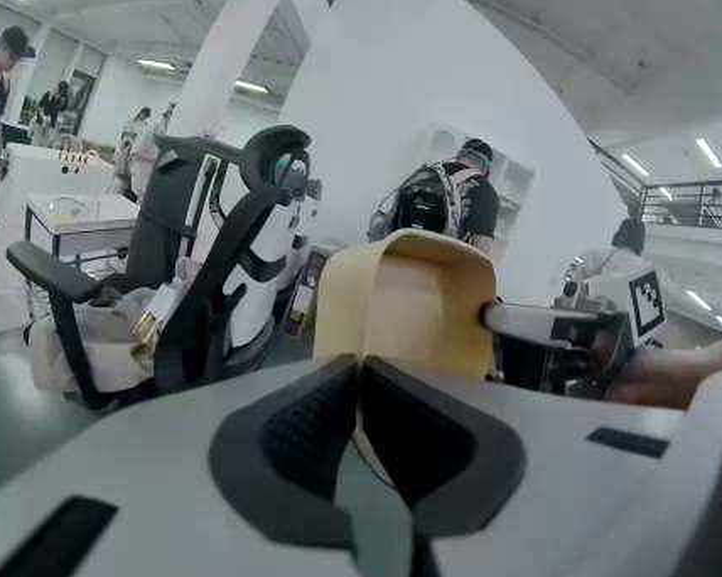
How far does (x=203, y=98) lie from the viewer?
1.082m

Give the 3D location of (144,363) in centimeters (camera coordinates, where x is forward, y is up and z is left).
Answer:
(50.7, -20.4, 51.7)

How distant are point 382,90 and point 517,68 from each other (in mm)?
1374

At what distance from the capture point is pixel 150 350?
0.544 meters

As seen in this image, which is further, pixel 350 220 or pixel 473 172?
pixel 350 220

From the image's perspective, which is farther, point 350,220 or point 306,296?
point 350,220

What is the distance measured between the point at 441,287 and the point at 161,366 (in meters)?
0.604

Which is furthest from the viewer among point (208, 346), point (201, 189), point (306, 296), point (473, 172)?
point (306, 296)

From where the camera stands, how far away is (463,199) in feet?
3.124

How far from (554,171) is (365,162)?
1.791 m

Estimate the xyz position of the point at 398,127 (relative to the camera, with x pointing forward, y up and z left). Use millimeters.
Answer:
(1822, 1327, -326)

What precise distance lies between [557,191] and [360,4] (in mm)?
2658

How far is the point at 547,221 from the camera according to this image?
6.557 ft

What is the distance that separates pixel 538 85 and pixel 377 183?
1929 millimetres

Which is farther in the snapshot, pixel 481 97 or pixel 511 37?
pixel 511 37

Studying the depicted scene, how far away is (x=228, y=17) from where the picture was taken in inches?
35.89

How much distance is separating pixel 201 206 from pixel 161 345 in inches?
23.16

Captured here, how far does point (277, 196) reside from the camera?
1.612ft

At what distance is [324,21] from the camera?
1585mm

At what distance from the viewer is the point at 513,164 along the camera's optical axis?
178.7 cm

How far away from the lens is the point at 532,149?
1.816 metres

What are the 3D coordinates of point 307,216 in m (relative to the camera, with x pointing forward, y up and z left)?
(1.697, 0.495, 0.374)

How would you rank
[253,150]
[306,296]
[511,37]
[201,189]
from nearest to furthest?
[253,150]
[201,189]
[306,296]
[511,37]
